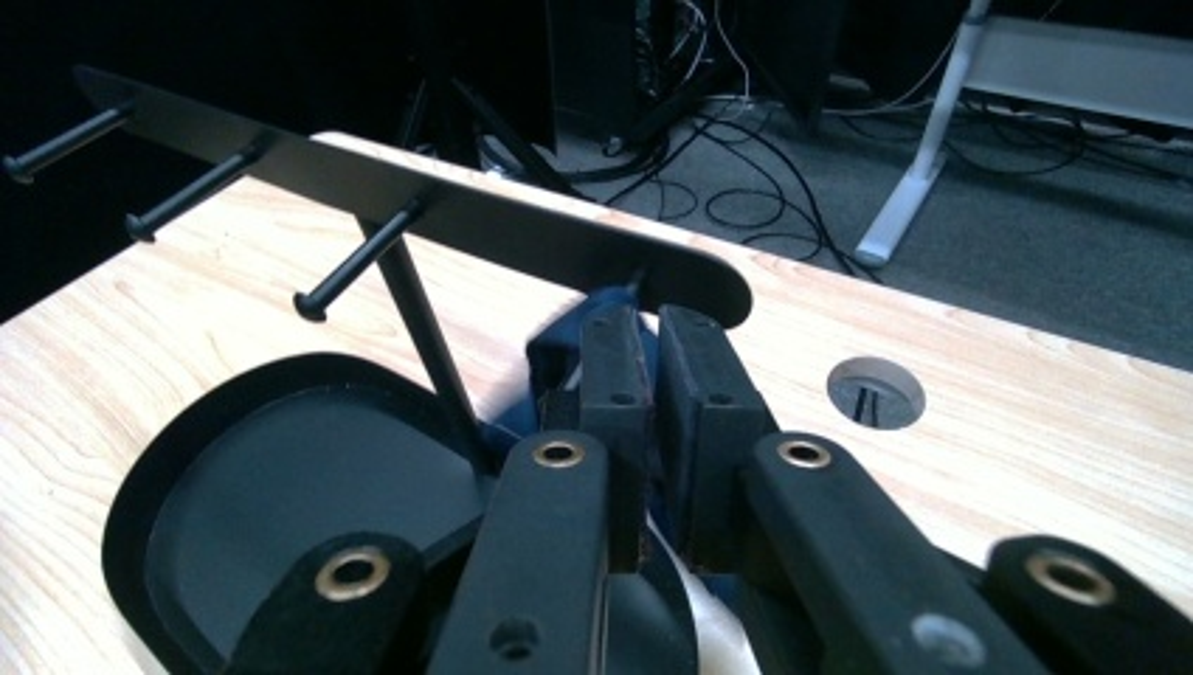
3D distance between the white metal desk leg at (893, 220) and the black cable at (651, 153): 66 centimetres
